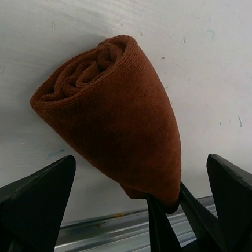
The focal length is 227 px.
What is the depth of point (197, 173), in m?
0.33
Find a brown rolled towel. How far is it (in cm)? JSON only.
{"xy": [116, 119], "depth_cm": 13.8}
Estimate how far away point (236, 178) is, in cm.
10.0
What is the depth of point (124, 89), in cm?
13.3
